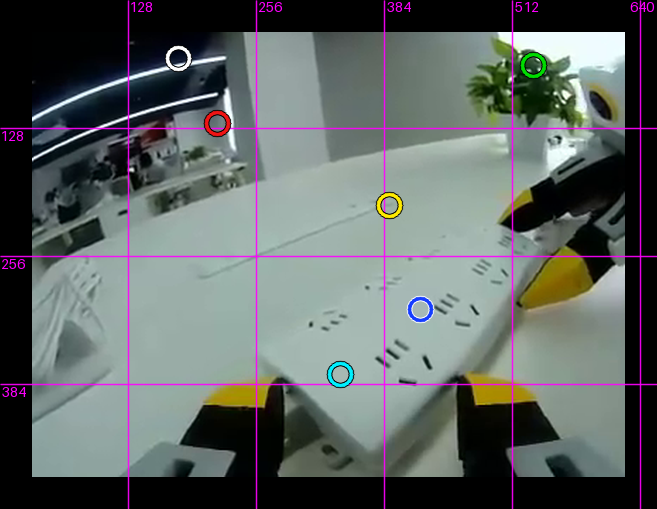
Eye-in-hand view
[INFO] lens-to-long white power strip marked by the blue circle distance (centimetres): 13.7
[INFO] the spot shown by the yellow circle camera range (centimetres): 44.6
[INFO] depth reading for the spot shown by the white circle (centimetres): 338.6
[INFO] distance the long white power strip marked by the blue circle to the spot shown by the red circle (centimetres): 516.9
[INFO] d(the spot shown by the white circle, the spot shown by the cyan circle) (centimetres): 500.9
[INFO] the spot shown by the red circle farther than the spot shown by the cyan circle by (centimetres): 430.0
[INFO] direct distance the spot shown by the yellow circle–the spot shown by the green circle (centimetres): 68.4
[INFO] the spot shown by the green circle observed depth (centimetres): 57.5
